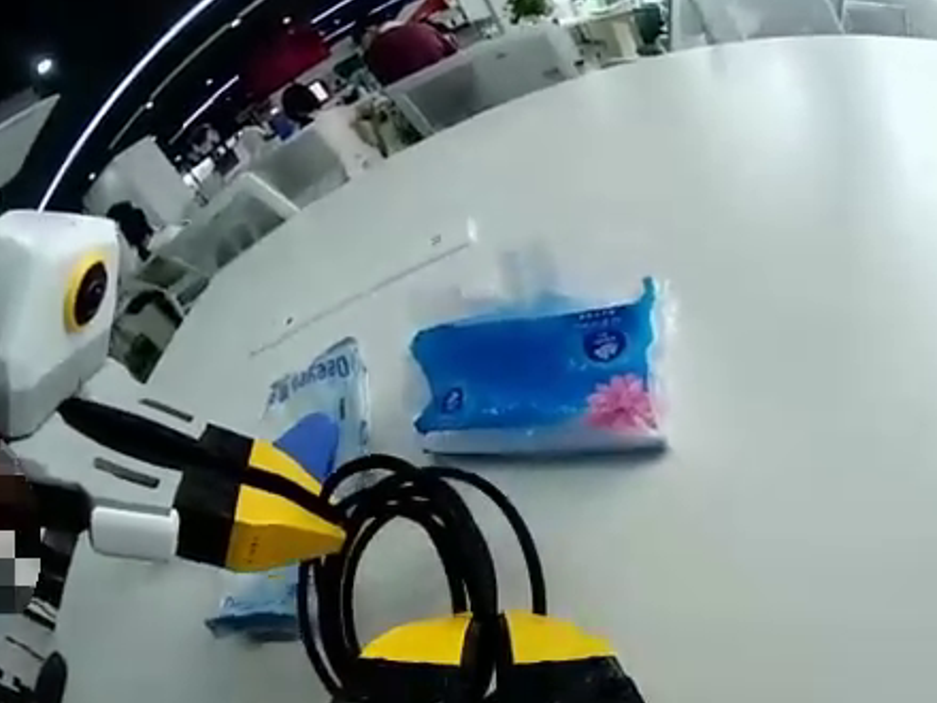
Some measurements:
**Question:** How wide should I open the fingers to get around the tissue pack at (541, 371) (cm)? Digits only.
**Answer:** 7.7

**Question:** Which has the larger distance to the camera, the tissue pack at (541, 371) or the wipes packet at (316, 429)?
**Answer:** wipes packet

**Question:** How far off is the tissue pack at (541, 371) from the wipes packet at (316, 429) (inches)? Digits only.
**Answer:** 7.2

